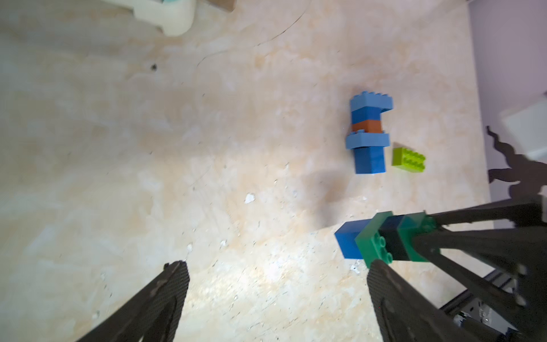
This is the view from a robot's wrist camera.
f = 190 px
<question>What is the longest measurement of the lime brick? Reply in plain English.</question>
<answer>6.7 cm.</answer>
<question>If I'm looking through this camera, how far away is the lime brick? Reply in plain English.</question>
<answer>Roughly 33.9 cm from the viewpoint.</answer>
